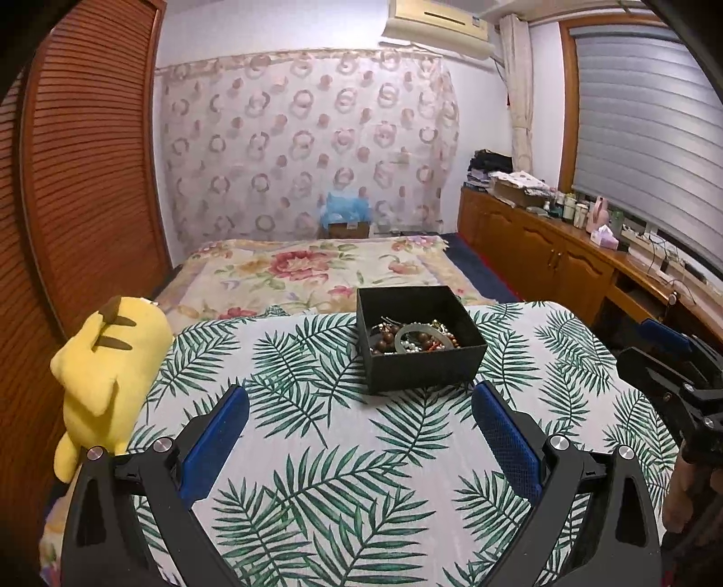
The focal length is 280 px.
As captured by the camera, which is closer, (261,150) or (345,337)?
(345,337)

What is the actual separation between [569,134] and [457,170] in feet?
3.35

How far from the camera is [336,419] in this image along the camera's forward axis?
25.9 centimetres

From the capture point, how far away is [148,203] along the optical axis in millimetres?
880

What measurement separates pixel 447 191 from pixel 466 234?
0.40 m

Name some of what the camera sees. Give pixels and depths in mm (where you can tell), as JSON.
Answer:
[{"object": "floral blanket", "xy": [316, 271], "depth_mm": 1154}, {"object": "black open box", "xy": [423, 361], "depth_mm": 268}, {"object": "leaf-print table cover", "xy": [316, 452], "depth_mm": 227}, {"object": "yellow plush toy", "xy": [106, 375]}, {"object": "wooden sideboard", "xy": [565, 258], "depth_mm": 1182}]

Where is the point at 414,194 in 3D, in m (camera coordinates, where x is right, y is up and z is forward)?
(0.423, 0.897, 2.054)

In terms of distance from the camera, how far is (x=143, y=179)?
80.8cm

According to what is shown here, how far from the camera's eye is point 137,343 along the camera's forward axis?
45.9 cm

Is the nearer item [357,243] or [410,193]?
[357,243]

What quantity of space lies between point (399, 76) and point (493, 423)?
230.4 cm

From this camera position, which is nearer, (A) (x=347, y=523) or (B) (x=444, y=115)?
(A) (x=347, y=523)

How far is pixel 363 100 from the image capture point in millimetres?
1624

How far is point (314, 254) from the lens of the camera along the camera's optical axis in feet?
4.22

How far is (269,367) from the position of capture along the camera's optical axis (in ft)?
1.03

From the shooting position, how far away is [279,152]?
1729 millimetres

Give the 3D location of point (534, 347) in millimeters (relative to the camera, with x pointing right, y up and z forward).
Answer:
(254, -59, 348)

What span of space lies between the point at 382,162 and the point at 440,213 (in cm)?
63.7
